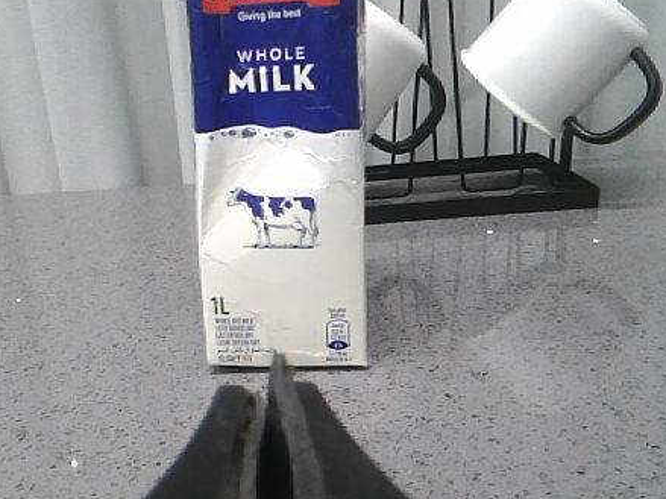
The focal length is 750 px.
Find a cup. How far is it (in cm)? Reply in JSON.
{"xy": [562, 38], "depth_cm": 48.6}
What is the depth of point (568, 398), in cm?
31.3
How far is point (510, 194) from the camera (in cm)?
55.8
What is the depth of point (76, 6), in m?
0.664
